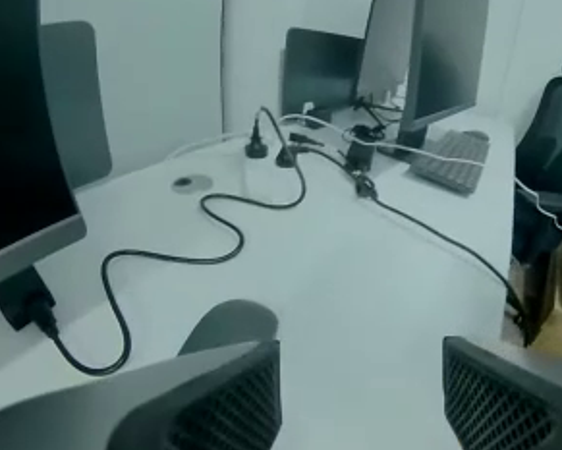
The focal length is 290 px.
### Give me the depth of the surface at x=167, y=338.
Approximately 0.260 m.

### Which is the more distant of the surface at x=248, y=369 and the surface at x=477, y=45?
The surface at x=477, y=45 is the more distant one.

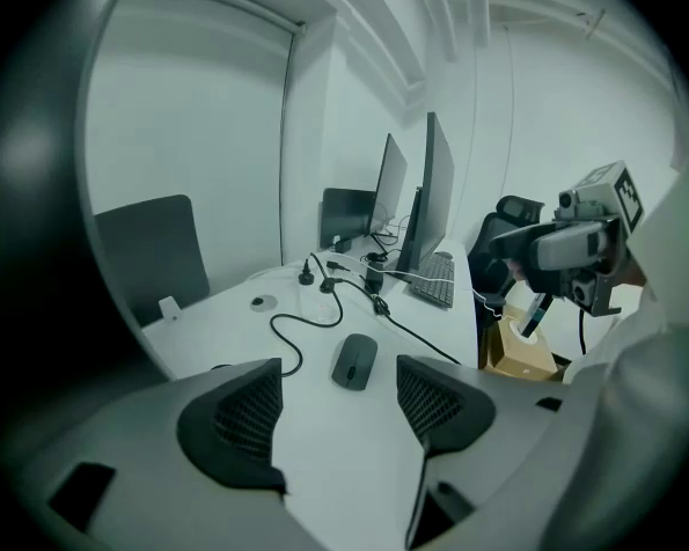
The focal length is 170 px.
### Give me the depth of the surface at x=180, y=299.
Approximately 0.299 m.

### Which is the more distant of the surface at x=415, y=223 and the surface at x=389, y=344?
The surface at x=415, y=223 is the more distant one.

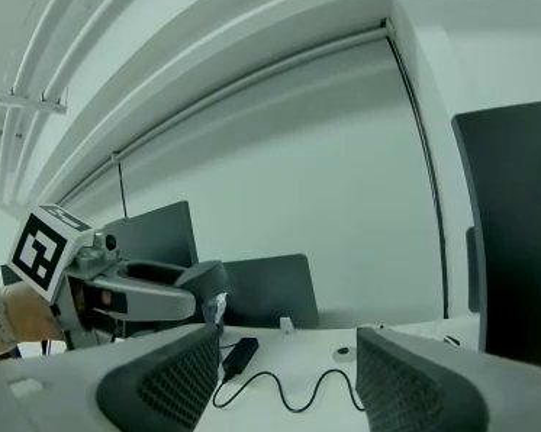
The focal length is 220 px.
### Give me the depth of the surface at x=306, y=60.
Approximately 0.783 m.

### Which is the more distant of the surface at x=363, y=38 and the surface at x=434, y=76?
The surface at x=363, y=38 is the more distant one.

